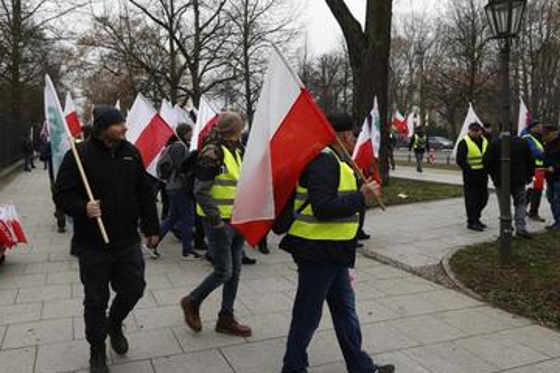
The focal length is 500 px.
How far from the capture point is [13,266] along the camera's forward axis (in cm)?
676

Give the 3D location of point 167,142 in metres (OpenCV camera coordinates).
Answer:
(-1.69, -0.67, 7.34)

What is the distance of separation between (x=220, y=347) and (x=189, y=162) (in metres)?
1.93

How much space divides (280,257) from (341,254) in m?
4.21

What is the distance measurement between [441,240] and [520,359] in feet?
14.9

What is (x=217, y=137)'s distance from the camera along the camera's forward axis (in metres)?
5.14

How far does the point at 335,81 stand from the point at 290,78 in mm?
54715

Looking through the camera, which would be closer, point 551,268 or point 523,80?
point 551,268

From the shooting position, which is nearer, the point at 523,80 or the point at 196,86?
the point at 196,86

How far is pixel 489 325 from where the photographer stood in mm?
4951

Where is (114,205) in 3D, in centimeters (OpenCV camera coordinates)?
(-119, 14, 355)

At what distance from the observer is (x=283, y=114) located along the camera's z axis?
11.3 feet

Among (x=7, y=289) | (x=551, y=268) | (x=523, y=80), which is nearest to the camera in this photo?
(x=7, y=289)

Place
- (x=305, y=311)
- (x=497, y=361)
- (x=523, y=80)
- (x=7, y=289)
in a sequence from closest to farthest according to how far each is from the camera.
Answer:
(x=305, y=311)
(x=497, y=361)
(x=7, y=289)
(x=523, y=80)

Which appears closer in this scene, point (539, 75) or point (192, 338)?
point (192, 338)

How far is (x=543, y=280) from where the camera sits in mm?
6244

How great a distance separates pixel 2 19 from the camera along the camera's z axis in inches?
715

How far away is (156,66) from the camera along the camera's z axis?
2937cm

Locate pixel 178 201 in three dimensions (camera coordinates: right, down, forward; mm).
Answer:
(-1523, 208, 7391)

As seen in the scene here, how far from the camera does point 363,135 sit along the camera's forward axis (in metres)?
7.77

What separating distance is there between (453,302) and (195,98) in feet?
76.4

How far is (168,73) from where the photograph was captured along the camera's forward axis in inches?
1124

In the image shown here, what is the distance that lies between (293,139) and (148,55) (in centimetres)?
2756
